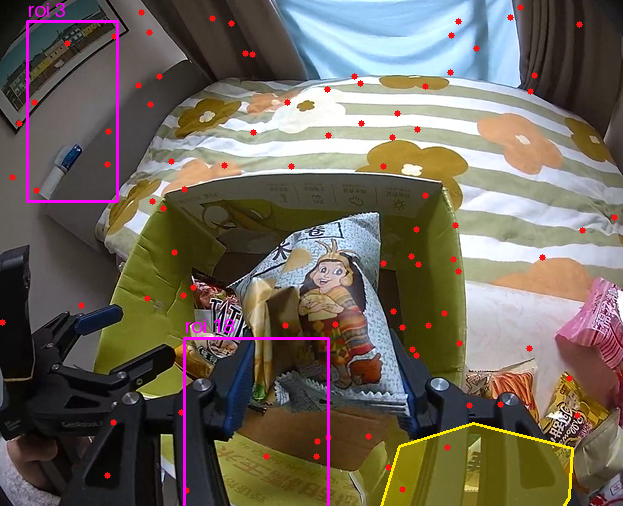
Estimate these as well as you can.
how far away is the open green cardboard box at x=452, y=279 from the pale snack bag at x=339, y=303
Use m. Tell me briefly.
Approximately 0.074m.

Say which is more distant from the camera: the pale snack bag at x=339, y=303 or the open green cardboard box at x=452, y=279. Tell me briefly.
The open green cardboard box is the farther one.

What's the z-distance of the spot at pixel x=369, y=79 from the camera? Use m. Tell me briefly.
Its depth is about 0.779m.

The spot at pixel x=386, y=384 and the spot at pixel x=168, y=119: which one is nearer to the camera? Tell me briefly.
That would be the spot at pixel x=386, y=384.

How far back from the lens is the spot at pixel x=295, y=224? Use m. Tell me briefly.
Close to 0.240m.

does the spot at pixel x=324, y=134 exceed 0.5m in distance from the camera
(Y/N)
Y

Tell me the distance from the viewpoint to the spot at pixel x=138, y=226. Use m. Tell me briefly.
It's roughly 0.589m from the lens.

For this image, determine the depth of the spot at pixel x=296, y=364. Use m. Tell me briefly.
Somewhere near 0.099m.

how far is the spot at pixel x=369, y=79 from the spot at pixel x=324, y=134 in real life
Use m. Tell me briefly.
About 0.368m apart.

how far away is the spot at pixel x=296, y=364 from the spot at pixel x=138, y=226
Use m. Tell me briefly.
Close to 0.700m.

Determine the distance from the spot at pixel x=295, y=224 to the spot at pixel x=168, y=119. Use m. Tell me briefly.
1.071m

